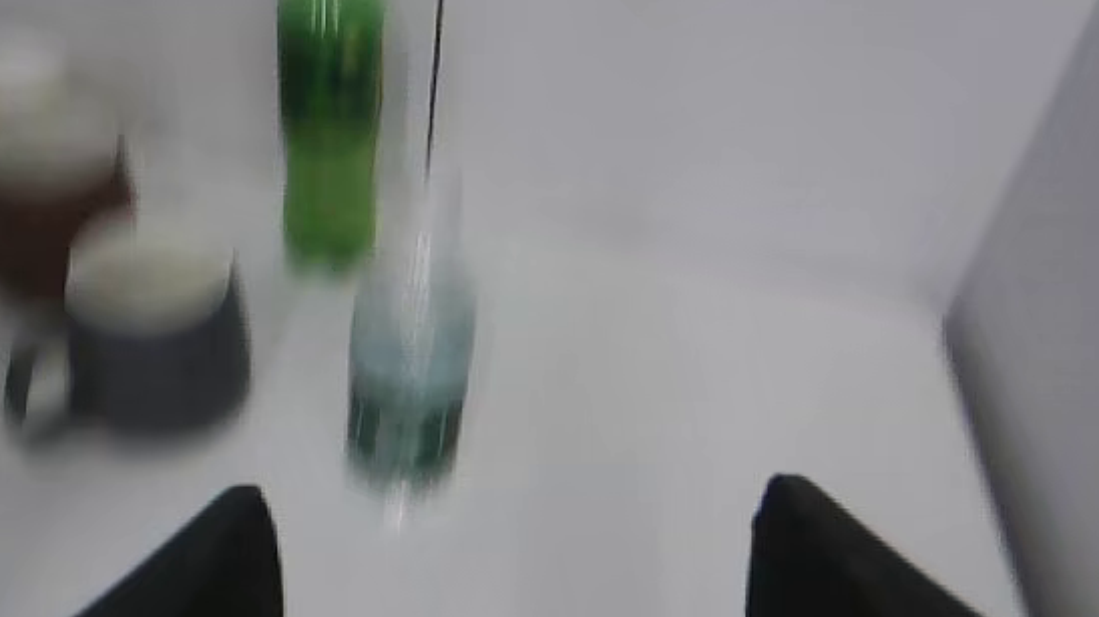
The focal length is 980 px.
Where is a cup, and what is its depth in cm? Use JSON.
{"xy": [147, 356], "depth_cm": 45.0}
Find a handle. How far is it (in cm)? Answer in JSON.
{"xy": [39, 376], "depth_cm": 48.7}
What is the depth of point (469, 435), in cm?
52.4
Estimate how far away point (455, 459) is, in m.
0.50
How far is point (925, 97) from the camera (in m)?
0.60
